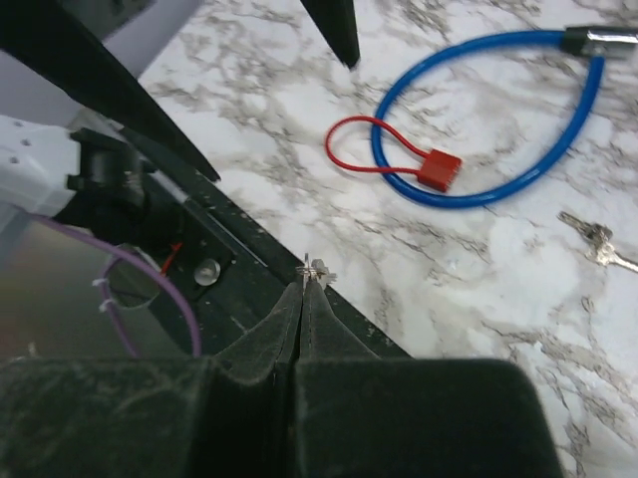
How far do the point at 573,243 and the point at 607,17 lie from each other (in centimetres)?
23.3

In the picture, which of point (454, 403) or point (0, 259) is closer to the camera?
point (454, 403)

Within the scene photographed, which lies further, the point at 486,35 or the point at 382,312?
the point at 486,35

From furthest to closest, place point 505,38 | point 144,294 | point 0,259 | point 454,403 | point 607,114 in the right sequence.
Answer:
1. point 0,259
2. point 144,294
3. point 505,38
4. point 607,114
5. point 454,403

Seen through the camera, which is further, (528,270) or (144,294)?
(144,294)

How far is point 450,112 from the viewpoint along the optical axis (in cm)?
39.7

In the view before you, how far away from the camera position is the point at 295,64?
0.485 metres

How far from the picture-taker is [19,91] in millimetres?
526

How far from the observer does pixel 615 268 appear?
30.9cm

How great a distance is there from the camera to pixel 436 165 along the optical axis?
364 mm

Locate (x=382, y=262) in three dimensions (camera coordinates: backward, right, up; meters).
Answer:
(-0.373, 0.058, -0.020)

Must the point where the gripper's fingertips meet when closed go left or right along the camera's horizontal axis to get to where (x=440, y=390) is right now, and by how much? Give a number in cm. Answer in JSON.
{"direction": "right", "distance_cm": 1.6}

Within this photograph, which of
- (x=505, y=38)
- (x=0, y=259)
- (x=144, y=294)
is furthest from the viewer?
(x=0, y=259)

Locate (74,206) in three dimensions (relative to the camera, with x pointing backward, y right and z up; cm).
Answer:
(-33.2, -21.2, 3.0)

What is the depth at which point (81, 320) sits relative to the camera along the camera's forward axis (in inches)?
18.49

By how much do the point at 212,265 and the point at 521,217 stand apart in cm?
31.1

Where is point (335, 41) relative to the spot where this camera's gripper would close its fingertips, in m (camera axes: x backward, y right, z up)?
(-0.053, 0.013, 0.123)

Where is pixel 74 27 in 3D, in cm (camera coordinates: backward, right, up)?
(-11.1, -7.1, 6.2)

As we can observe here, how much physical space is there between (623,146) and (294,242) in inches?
12.22

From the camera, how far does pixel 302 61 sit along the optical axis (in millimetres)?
483

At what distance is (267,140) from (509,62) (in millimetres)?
271

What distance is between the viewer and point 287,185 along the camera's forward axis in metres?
0.434

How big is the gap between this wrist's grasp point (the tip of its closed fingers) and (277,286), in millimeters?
258

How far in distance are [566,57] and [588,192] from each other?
14.4cm

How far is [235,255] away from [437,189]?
22.1cm

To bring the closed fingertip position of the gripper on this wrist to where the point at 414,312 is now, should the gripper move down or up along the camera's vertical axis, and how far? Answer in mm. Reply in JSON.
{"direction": "down", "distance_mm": 44}

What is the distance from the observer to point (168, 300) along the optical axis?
1.426 feet
